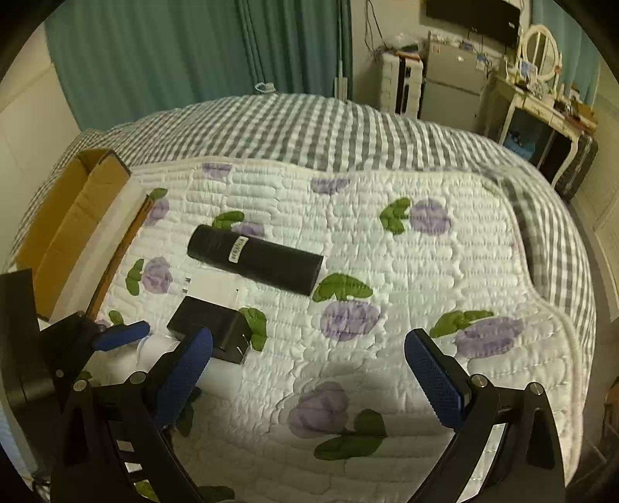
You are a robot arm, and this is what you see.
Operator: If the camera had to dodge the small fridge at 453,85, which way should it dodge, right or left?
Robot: left
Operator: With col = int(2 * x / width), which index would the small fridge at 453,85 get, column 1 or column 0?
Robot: column 1
